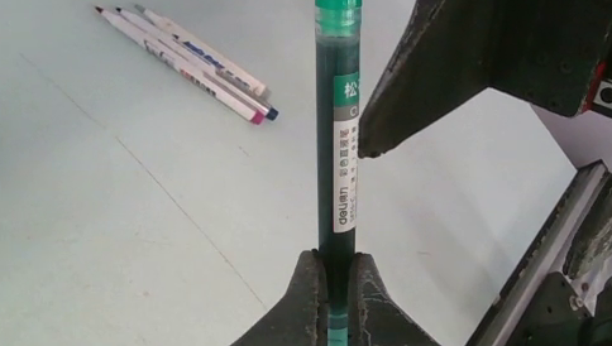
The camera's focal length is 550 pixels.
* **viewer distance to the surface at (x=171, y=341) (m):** 0.322
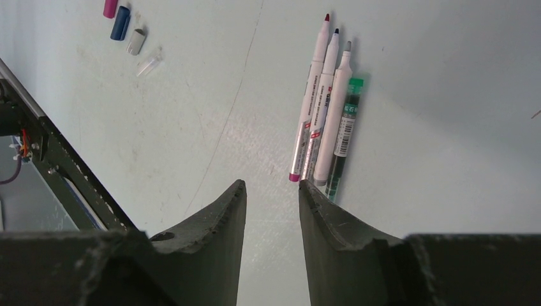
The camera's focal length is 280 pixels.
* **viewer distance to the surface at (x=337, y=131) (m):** 0.211
